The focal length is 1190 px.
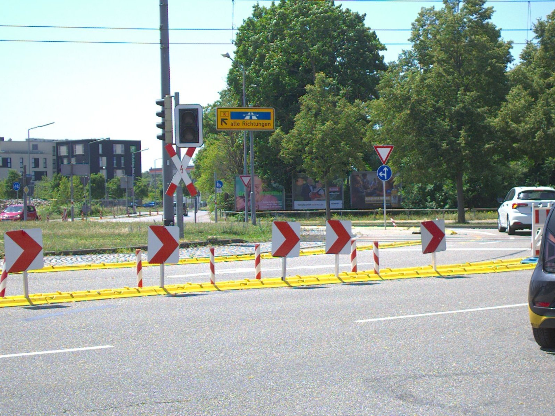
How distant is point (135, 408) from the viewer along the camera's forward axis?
8.12 m

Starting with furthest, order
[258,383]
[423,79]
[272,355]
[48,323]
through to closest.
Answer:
1. [423,79]
2. [48,323]
3. [272,355]
4. [258,383]

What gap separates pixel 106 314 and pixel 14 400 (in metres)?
5.14

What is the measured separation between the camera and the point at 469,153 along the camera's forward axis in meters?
60.6

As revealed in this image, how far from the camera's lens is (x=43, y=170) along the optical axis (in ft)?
237

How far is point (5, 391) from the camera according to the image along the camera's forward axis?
8.77 meters

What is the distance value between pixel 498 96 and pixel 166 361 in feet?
180

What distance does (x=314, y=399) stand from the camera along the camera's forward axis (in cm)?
846

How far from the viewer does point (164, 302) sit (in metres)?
15.6

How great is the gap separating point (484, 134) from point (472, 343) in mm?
50180

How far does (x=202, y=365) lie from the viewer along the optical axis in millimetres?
9945

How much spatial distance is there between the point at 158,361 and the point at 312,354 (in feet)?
4.50

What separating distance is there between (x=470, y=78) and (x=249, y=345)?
53.2 metres

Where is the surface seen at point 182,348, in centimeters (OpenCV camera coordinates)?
(-87, 128, 1092)

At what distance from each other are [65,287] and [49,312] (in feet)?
10.6

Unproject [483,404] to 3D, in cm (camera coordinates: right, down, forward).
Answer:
(144, 136, 829)

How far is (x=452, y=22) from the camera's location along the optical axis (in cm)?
6527

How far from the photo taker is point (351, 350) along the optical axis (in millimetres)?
10738

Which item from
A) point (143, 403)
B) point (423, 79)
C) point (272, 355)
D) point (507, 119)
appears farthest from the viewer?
point (423, 79)

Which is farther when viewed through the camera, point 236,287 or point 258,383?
point 236,287

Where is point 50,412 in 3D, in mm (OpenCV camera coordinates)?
(-1527, 1366, 8007)

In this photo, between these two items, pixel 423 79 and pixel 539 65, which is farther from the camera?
pixel 423 79
